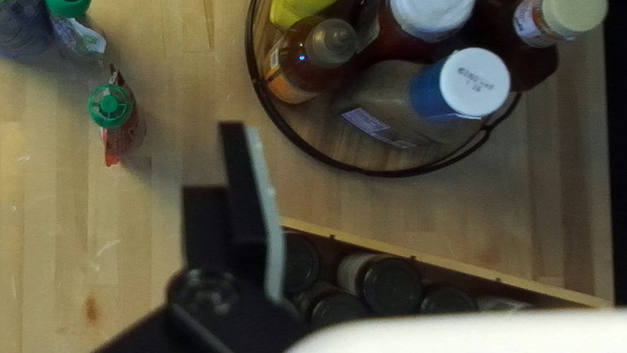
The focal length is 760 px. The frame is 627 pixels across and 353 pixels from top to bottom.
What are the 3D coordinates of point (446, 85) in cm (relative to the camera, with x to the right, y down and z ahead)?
(7.6, -5.4, 47.3)

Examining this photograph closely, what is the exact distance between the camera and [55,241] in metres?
0.645

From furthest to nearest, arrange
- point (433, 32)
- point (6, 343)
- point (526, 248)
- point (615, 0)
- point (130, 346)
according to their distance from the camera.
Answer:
point (615, 0) > point (526, 248) > point (6, 343) > point (433, 32) > point (130, 346)

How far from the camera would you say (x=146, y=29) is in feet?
2.186

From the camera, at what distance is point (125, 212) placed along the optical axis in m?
0.659

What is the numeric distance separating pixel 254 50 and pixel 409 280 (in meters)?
0.233

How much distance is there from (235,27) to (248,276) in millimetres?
584

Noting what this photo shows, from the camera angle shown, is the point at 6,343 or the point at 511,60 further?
the point at 6,343

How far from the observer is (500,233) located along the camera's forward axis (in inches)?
28.62

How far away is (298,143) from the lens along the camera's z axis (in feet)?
2.186

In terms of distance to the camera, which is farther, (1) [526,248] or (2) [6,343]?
(1) [526,248]

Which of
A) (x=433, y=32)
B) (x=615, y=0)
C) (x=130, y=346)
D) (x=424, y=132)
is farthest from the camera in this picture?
(x=615, y=0)

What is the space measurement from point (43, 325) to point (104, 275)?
0.227 ft

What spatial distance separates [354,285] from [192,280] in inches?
19.73

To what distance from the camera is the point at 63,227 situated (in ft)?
2.122

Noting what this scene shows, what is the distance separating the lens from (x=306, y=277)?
65.0 centimetres

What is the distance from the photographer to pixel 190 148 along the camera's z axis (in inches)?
26.45

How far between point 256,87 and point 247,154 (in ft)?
1.697

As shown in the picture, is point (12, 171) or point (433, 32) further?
point (12, 171)

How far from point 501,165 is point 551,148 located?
4.8 cm

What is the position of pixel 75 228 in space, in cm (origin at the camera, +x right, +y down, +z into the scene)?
(-20.9, 4.7, 64.9)

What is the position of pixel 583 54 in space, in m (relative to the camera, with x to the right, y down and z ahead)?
(0.239, -0.112, 0.748)

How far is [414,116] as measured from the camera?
559 millimetres
